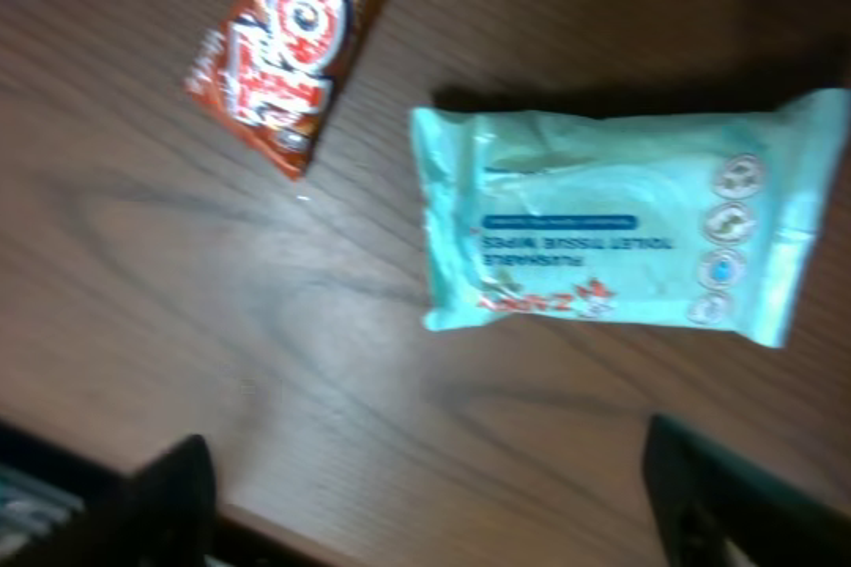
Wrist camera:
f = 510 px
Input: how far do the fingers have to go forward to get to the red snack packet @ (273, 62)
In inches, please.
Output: 4.2
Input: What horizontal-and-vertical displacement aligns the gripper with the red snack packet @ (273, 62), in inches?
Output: 1.8 left, 2.6 up
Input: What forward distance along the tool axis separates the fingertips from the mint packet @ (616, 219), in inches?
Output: 3.4
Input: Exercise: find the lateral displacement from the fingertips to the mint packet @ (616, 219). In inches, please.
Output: 2.5 right
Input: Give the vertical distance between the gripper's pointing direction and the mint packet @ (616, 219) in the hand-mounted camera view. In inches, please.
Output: 0.8 up
